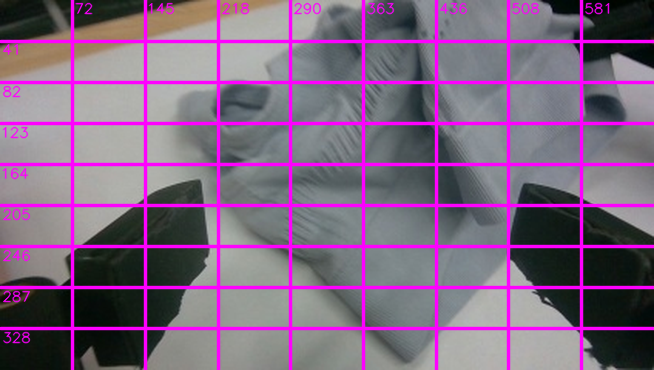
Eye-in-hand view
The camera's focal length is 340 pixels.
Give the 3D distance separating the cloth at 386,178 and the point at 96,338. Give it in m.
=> Roughly 0.174 metres
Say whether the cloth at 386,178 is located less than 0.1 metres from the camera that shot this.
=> No
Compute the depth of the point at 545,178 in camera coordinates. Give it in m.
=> Roughly 0.257 metres
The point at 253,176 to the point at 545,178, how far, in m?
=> Roughly 0.219 metres
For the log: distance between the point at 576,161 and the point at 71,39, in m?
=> Roughly 0.514 metres
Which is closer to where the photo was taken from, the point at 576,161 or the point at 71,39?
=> The point at 576,161
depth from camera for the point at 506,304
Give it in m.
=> Roughly 0.199 metres
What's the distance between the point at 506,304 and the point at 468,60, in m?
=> Roughly 0.145 metres
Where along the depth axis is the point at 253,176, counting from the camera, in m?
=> Roughly 0.206 metres
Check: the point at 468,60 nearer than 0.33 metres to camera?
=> Yes
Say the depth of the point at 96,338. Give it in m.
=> Roughly 0.060 metres
